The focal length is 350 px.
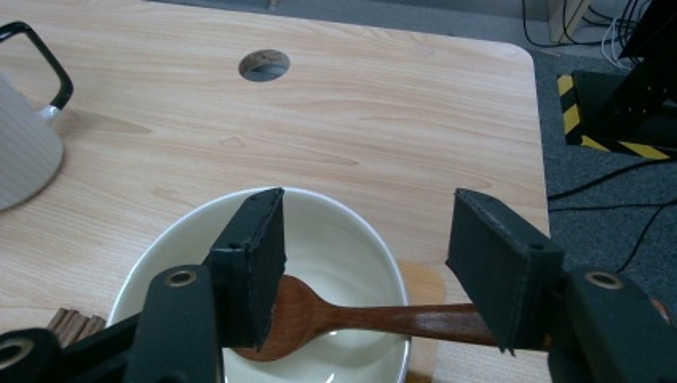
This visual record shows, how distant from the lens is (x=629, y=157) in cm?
100.4

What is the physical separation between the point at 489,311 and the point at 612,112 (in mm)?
1316

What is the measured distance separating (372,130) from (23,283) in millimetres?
261

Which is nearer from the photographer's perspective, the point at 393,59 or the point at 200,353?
the point at 200,353

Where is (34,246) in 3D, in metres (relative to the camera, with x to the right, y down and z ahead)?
(-0.205, 0.037, 0.233)

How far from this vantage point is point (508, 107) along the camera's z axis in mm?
293

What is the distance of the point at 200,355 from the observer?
0.051m

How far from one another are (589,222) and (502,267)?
1026 mm

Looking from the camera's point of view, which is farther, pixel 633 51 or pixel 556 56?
pixel 556 56

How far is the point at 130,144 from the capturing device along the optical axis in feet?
0.923

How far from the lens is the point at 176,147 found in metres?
0.278

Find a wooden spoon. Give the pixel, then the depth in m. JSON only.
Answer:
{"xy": [360, 316], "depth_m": 0.140}

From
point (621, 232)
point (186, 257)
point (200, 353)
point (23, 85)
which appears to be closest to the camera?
point (200, 353)

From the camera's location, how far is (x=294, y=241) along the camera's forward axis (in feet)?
0.629

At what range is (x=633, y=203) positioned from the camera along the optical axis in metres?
0.920

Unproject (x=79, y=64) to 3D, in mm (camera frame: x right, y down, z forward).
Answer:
(-257, -126, 343)

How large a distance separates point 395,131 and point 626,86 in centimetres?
116.4

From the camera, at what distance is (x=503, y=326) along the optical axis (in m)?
0.076
